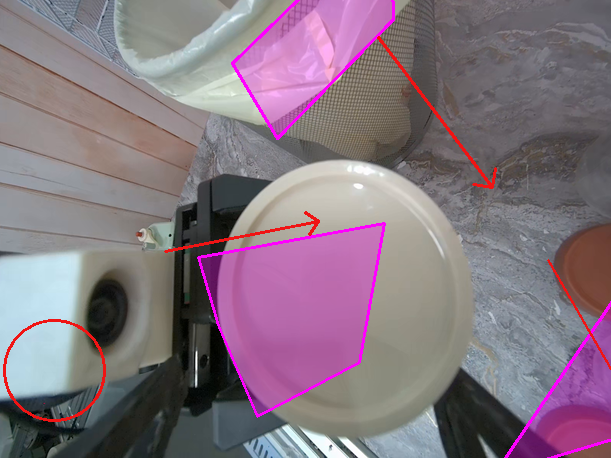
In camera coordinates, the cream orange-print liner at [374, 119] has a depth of 27.8 centimetres.
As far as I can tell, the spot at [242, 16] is 12.5 centimetres from the camera.
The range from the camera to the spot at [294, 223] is 8.4 centimetres.
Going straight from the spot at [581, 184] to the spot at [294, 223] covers 32.5 centimetres.
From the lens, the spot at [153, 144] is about 61.1 centimetres away.
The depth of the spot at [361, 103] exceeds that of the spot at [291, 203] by 15.9 centimetres.
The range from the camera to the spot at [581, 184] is 24.9 centimetres.
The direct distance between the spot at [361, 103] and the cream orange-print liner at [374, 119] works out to 4.1 centimetres.
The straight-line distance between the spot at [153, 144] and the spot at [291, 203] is 66.0 centimetres.
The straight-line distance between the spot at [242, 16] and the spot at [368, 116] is 17.4 centimetres.
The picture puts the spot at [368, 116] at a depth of 26.9 centimetres.
